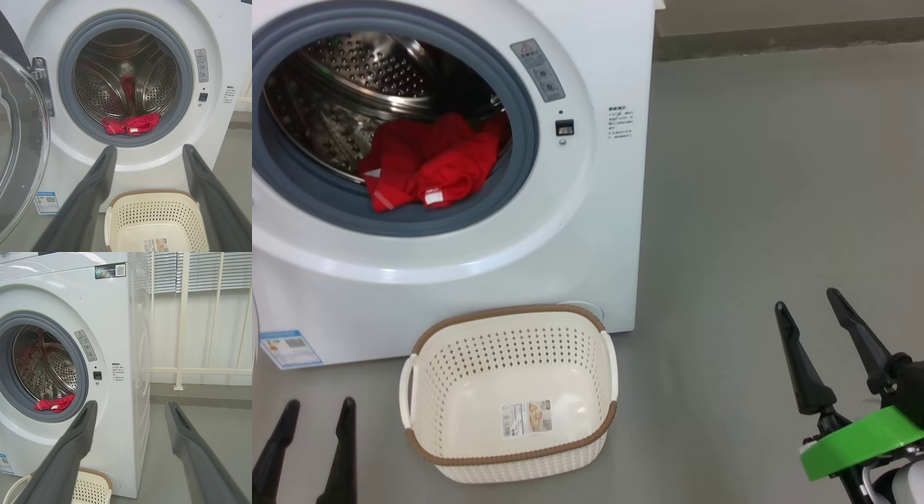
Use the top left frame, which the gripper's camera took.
Estimate how far from the lens point (x=241, y=41) is. Roughly is fine. Answer: 38 cm.
In this image, is point (x=123, y=203) over 38 cm away from the camera? Write 1 for yes and 0 for no. Answer: 1
Tell me which of the cream basket at (x=156, y=221) and point (x=216, y=137) is more distant from the lens. Answer: The cream basket at (x=156, y=221).
Tell me the distance from the viewpoint to point (x=156, y=234). Roughly is fine. Answer: 58 cm.
Less than 100 cm between the lens and the white washing machine at (x=65, y=164)? Write 1 for yes and 0 for no. Answer: 1
If you measured straight from the white washing machine at (x=65, y=164) to the cream basket at (x=156, y=221) with a ruler, what would you get? Roughly is fine. Answer: 39 cm.
Please give distance of point (x=169, y=75) from point (x=0, y=98). Roughly is fine. Answer: 64 cm.
